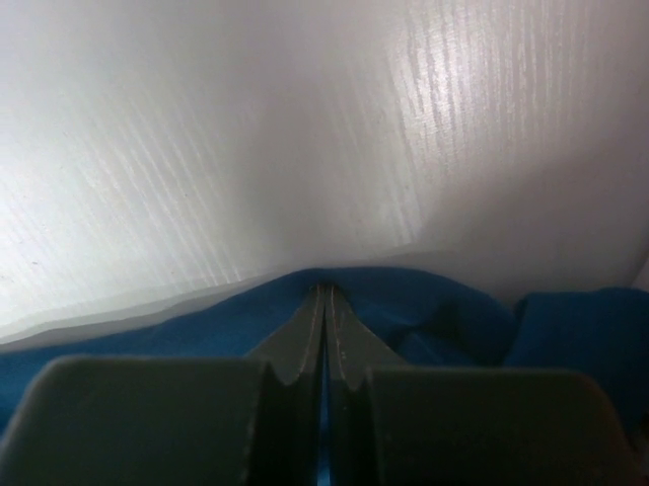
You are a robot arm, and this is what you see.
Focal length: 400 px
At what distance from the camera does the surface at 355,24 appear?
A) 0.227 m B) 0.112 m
B
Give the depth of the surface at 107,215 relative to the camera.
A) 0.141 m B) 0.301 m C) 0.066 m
A
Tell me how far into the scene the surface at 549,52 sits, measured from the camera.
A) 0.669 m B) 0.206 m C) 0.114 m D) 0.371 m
C
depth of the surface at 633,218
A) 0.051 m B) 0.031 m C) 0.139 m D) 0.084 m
C
